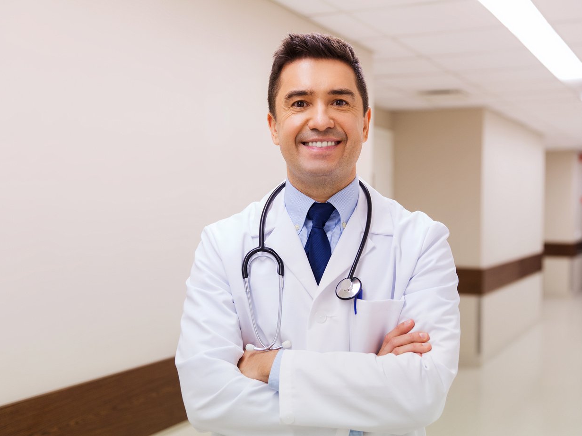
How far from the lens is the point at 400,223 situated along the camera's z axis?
155cm

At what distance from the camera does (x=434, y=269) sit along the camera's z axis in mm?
1490

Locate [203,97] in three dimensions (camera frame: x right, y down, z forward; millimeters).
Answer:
(-427, -586, 2907)

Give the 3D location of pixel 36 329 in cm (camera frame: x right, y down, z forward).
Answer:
(-93, 41, 218)

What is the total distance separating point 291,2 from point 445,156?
3.77 m

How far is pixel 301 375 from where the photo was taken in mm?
1350

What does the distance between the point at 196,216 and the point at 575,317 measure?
310 inches

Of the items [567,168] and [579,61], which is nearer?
[579,61]

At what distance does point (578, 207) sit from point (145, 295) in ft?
35.0

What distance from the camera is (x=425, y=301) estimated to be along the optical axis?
1.46 meters

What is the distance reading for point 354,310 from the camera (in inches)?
56.8

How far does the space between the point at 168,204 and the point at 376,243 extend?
1.46m

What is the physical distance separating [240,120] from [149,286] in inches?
40.3

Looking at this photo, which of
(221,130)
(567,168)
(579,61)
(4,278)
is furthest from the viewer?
(567,168)

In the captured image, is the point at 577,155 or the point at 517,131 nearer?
the point at 517,131

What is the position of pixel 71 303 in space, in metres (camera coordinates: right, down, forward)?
(-0.85, 0.33, 2.31)

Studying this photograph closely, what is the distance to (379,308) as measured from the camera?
145cm

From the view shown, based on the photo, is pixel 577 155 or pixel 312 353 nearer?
pixel 312 353

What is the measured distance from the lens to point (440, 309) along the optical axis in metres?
1.47

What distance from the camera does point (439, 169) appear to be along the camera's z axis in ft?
21.8

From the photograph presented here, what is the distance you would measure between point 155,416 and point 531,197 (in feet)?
22.7

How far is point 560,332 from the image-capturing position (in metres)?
7.92

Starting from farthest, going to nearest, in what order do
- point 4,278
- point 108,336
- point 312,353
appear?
point 108,336 → point 4,278 → point 312,353
